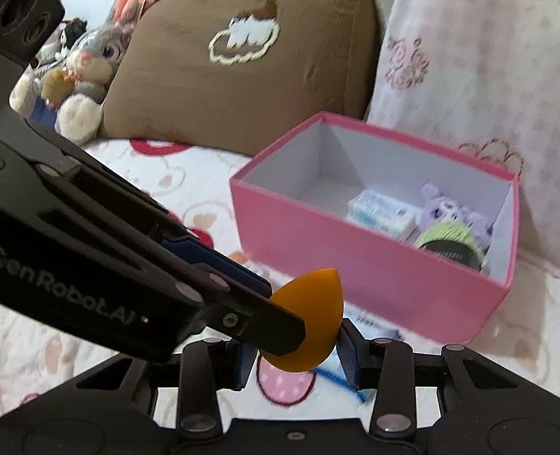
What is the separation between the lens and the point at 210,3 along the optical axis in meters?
0.51

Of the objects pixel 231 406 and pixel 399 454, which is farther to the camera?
pixel 231 406

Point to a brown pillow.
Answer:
(232, 56)

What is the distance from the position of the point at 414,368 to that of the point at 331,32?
446 mm

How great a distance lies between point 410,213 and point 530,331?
0.706 ft

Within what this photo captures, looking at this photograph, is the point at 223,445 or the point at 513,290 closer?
the point at 223,445

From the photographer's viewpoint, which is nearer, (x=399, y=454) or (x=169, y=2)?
(x=399, y=454)

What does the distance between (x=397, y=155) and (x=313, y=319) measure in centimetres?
36.5

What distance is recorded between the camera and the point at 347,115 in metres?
0.46

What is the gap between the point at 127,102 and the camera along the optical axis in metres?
0.61

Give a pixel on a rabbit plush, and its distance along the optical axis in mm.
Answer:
(85, 61), 652 mm

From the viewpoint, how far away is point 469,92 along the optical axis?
351 mm

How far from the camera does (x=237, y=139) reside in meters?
0.54

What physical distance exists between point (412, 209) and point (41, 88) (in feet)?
2.78

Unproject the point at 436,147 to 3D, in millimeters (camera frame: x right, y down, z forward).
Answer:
(199, -105, 385)

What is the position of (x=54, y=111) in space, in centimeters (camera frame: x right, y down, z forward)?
(-54.3, -28.9, 63.1)

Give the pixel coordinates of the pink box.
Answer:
[342,265]

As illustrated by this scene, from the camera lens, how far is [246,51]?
0.47m

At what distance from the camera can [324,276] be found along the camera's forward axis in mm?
119

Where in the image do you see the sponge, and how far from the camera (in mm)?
(311, 300), 116 mm

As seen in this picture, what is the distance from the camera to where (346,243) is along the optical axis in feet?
0.95

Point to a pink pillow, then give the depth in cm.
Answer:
(497, 78), 32.8 cm
